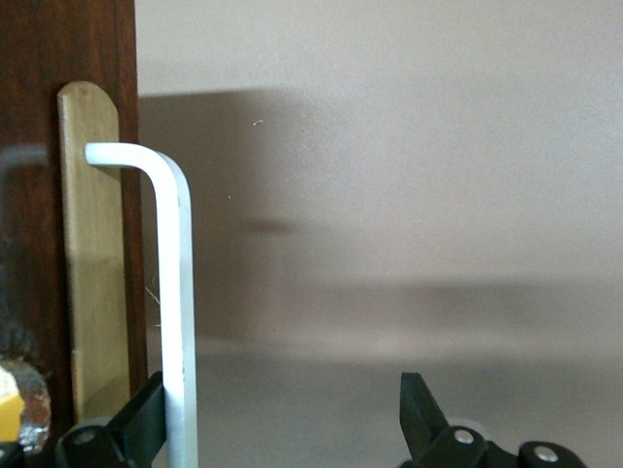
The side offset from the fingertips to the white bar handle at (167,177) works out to 3.7cm left.
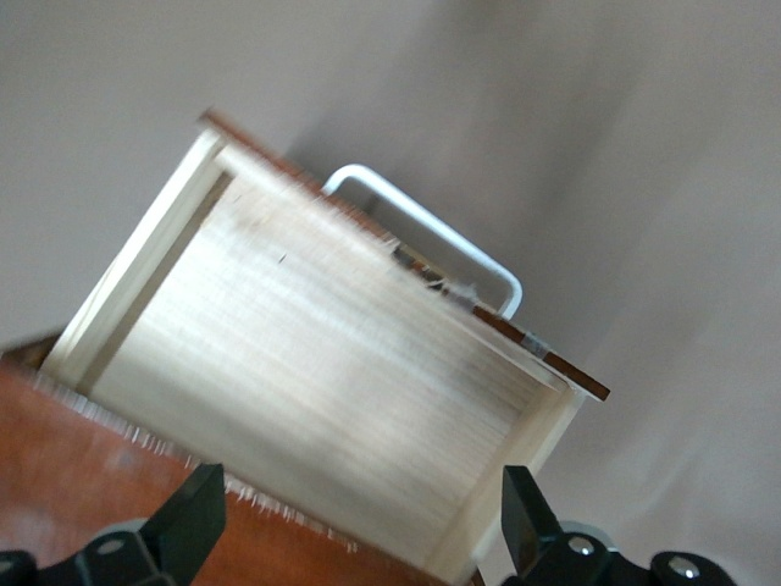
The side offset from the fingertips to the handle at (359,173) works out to 1.5cm left.
